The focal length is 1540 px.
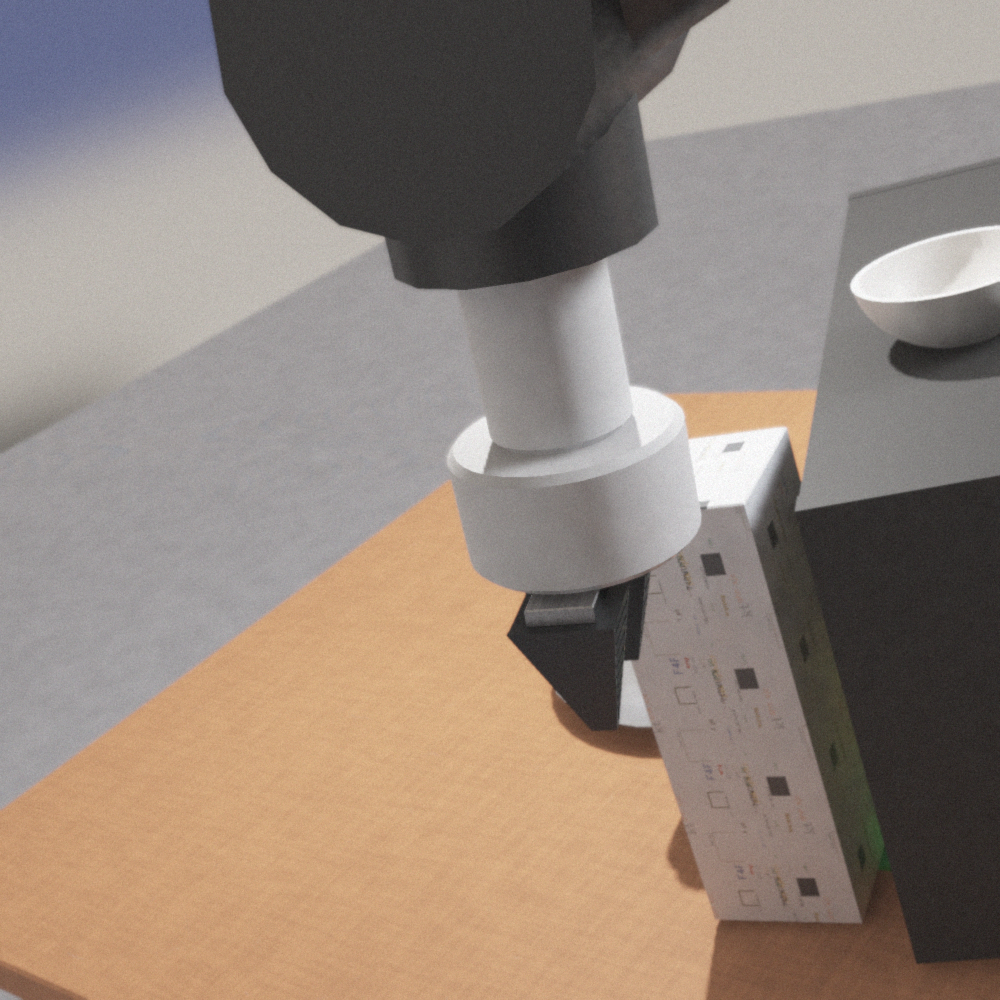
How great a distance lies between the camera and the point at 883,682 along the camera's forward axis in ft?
1.904

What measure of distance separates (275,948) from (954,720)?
385mm

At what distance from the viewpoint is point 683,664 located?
638 mm

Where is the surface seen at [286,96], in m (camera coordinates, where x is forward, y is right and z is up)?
(0.396, -0.055, 0.104)

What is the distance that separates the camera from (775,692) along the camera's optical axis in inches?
24.68

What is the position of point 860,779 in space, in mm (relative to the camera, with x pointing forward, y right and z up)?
(686, 161, -125)

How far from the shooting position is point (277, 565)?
11.085 ft

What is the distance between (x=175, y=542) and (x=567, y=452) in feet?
11.068

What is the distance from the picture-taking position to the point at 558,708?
3.022 ft

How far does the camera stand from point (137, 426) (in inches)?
190.94

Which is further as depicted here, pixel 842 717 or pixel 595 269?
pixel 842 717

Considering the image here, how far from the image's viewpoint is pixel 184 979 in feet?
2.594

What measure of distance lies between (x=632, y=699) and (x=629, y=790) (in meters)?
0.077

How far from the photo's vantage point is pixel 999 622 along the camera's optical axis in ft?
1.830

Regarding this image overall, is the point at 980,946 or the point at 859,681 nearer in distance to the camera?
the point at 859,681

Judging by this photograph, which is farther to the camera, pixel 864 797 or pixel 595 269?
pixel 864 797

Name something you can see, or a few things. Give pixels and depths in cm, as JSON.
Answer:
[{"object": "box", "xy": [756, 700], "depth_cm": 63.2}]

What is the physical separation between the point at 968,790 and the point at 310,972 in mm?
345
